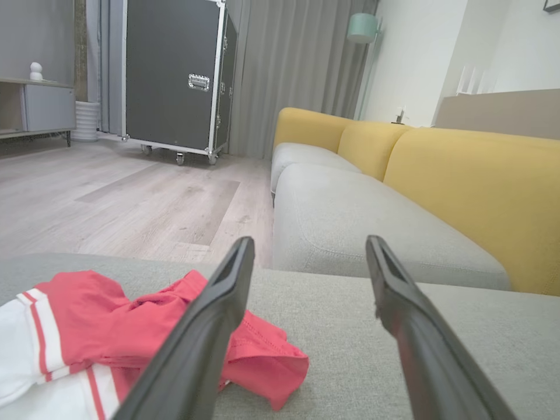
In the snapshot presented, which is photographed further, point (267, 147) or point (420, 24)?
point (267, 147)

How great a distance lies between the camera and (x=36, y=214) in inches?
50.71

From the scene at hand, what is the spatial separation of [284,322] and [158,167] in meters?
2.33

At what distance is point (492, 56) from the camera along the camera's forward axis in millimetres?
1617

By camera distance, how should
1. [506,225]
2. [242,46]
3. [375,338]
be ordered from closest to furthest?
[375,338] < [506,225] < [242,46]

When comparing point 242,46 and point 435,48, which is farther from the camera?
point 242,46

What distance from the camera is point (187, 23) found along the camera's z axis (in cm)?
220.6

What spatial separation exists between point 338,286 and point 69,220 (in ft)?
4.36

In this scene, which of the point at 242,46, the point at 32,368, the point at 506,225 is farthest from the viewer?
the point at 242,46

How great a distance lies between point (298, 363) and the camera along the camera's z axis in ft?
0.69

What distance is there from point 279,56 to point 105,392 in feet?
11.91

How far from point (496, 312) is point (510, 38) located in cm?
188.6

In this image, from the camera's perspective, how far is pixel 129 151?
8.907 ft

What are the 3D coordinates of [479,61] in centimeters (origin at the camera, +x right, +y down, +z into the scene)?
(120.5, -90.3, 162.3)

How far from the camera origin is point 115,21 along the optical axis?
3016 mm

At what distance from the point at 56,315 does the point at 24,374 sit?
1.73 inches

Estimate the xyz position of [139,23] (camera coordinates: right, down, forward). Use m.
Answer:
(-1.022, -1.360, 2.199)

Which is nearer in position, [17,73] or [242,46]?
[17,73]

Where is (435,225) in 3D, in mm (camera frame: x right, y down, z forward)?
(488, 48, 851)

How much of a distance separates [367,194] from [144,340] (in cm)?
98.4

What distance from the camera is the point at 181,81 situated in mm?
2335

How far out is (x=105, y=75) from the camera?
10.531 feet

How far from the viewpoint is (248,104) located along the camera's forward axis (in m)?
3.45
